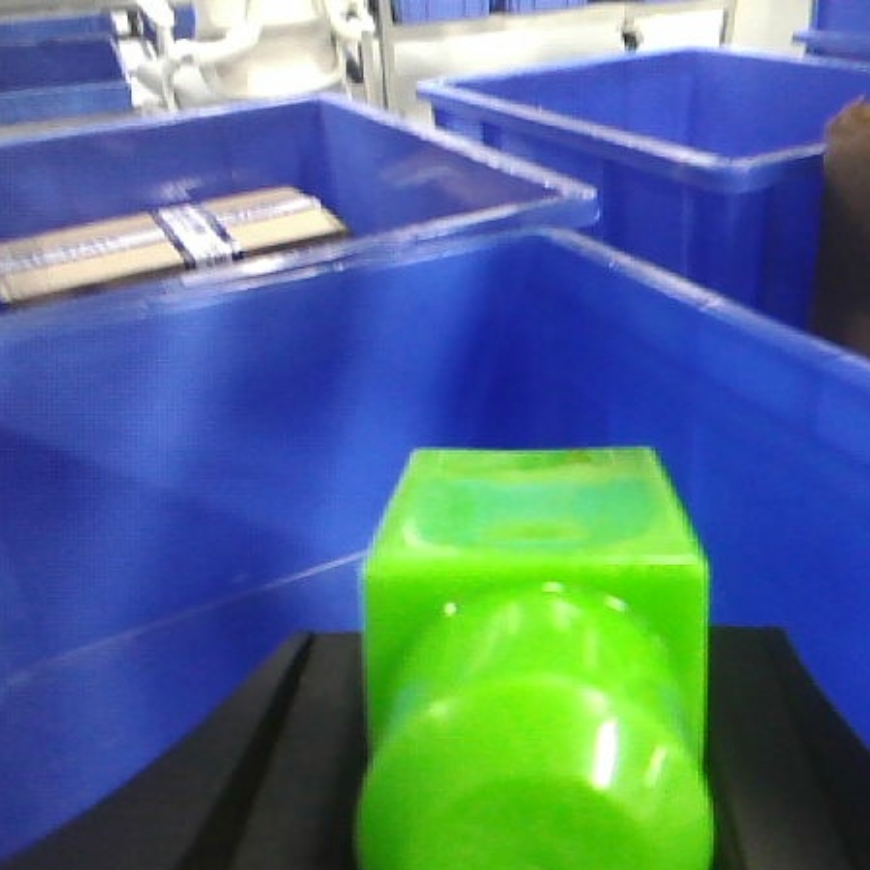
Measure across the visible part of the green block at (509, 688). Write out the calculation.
True size ~ 3.2 cm
Endpoints: (368, 688), (704, 688)
Size in pixels = 704 - 368 = 336 px
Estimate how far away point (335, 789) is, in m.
0.087
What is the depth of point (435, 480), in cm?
11.4
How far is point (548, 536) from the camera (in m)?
0.096
